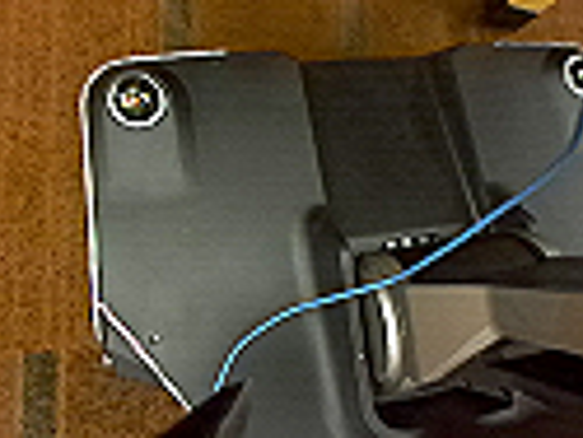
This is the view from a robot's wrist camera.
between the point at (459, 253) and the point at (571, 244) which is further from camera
I'd go with the point at (571, 244).
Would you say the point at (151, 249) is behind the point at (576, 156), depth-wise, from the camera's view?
No.
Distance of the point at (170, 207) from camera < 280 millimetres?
No.
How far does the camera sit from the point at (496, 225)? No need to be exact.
I'd say 468 millimetres.
